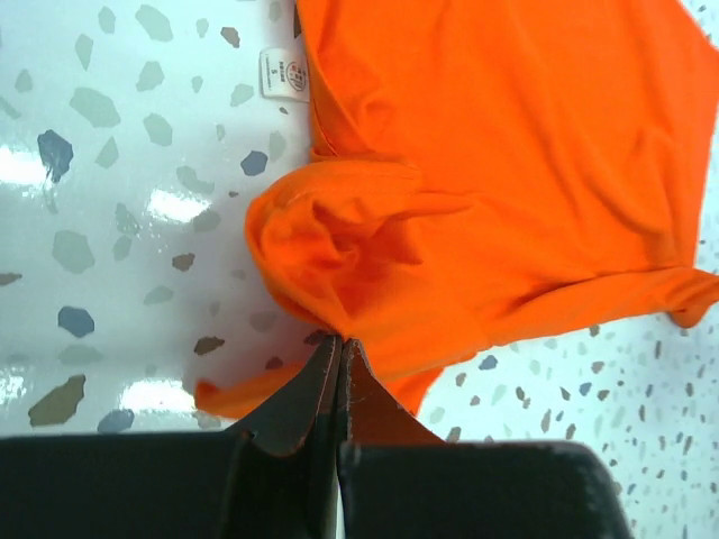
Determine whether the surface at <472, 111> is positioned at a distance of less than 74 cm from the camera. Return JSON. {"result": true}
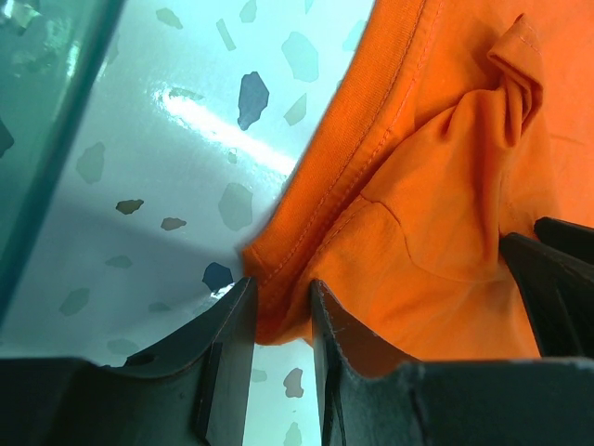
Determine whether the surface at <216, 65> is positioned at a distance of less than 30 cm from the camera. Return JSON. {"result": true}
